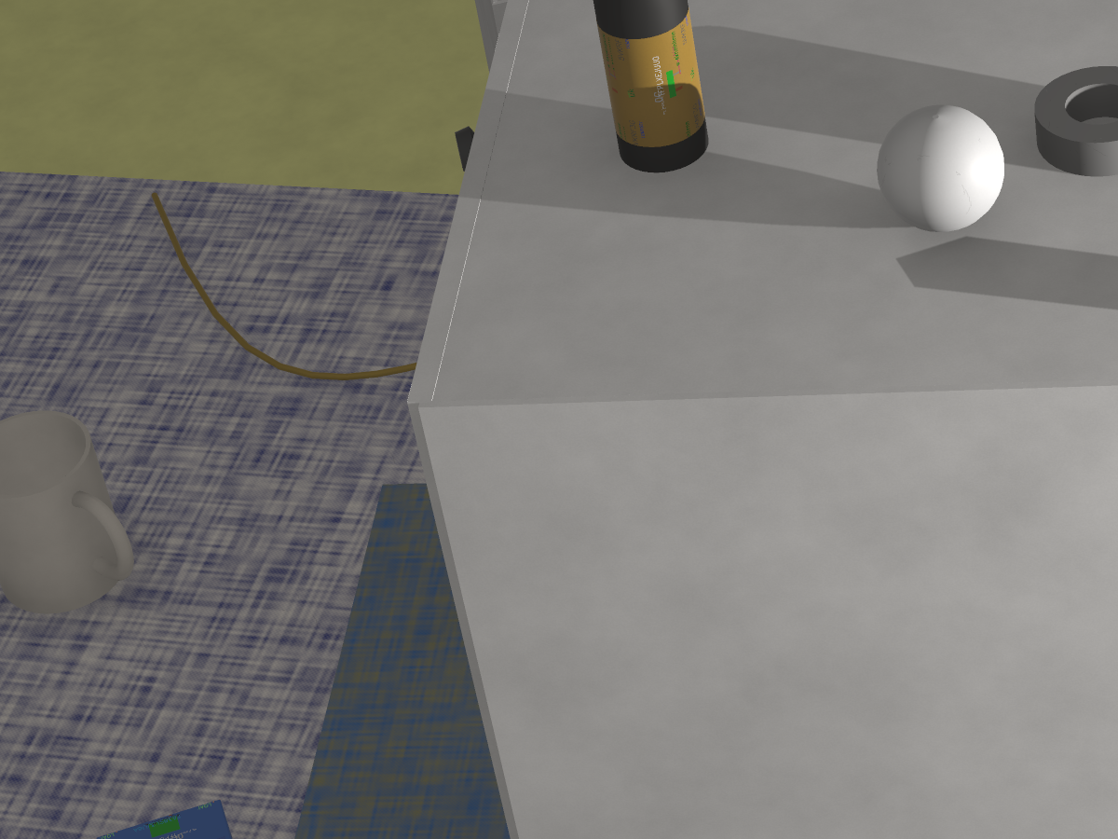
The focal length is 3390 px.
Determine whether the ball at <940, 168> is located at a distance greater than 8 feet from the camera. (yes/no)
No
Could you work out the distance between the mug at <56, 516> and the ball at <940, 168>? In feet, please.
2.5 feet
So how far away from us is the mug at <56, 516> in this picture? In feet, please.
6.8 feet
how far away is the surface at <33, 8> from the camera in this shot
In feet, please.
13.0 feet
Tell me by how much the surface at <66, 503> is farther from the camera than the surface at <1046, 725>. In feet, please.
1.6 feet
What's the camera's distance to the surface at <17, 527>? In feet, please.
6.8 feet
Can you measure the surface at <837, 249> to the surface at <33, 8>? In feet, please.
8.4 feet
